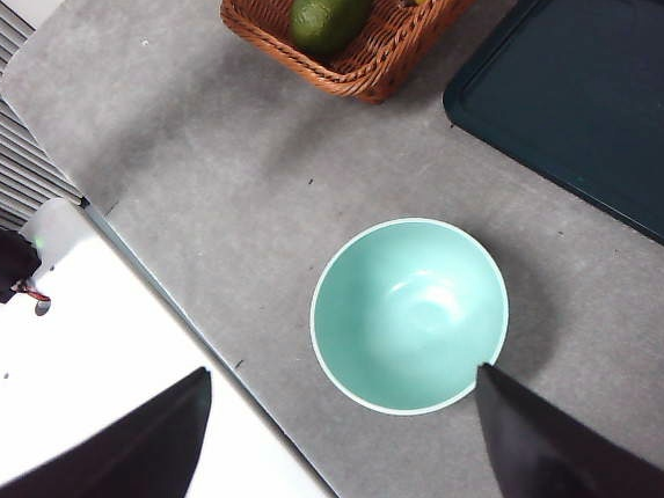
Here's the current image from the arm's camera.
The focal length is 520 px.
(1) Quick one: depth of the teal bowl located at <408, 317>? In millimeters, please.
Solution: 361 millimeters.
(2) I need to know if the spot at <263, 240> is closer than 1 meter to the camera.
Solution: Yes.
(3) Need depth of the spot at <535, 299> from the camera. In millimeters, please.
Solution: 337 millimeters.
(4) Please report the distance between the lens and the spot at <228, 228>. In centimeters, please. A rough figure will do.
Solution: 45 centimeters.
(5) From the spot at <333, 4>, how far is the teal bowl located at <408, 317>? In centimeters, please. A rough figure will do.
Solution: 26 centimeters.
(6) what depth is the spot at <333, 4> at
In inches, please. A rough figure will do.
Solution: 17 inches.
